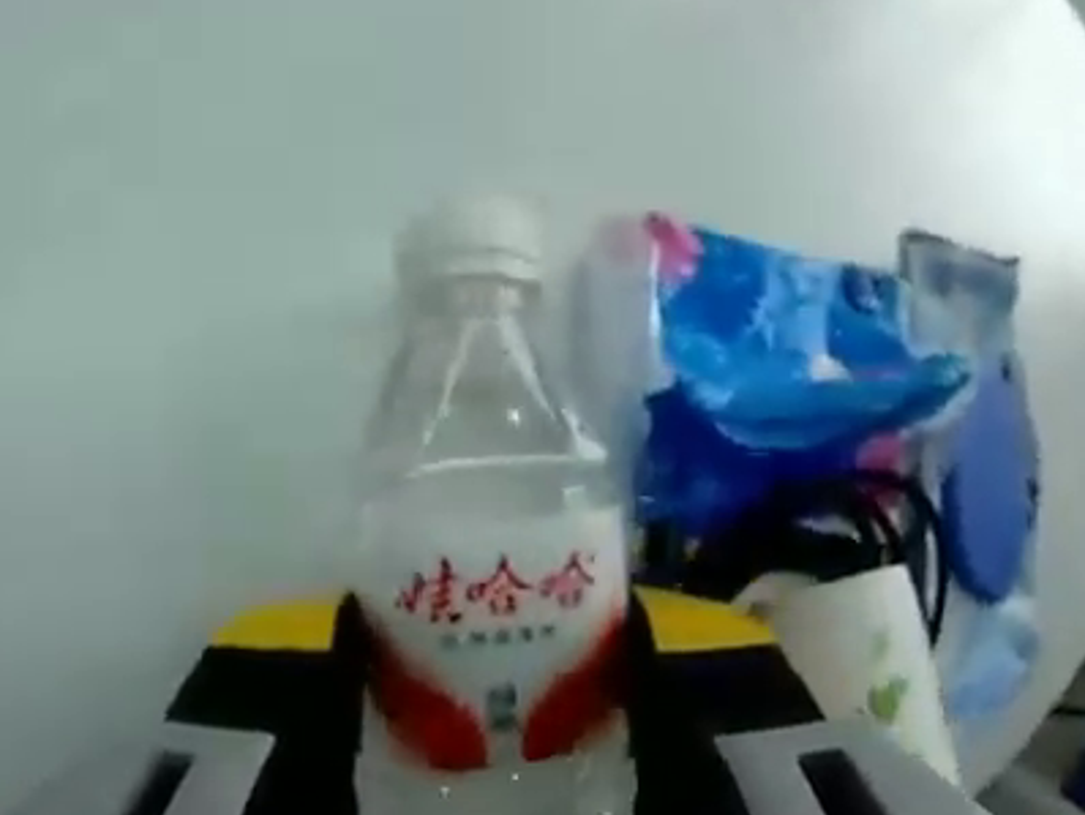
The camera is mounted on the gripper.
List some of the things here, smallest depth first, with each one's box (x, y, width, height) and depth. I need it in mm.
white paper cup: [739, 567, 221, 218]; 105 mm
blue plastic package: [635, 215, 338, 319]; 139 mm
black cable: [671, 472, 278, 174]; 146 mm

